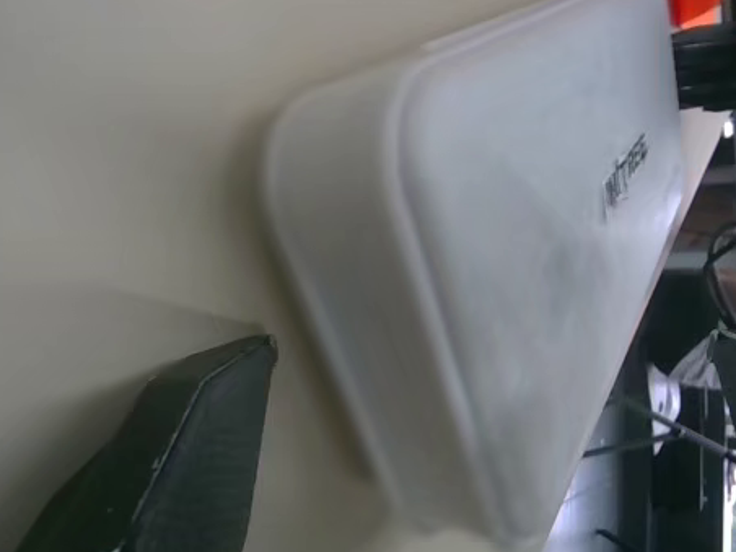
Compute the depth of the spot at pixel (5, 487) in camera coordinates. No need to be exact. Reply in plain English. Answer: Roughly 0.08 metres.
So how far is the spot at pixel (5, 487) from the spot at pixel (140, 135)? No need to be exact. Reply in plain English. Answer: Just about 0.05 metres.
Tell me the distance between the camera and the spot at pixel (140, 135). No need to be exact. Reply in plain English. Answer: Somewhere near 0.09 metres.
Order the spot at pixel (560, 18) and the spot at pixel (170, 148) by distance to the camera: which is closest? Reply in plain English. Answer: That's the spot at pixel (170, 148).
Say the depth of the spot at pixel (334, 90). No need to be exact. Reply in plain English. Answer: Its depth is about 0.10 metres.
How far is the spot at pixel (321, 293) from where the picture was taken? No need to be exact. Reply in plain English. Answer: Looks like 0.10 metres.
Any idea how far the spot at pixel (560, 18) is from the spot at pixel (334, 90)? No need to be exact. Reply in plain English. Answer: My estimate is 0.06 metres.
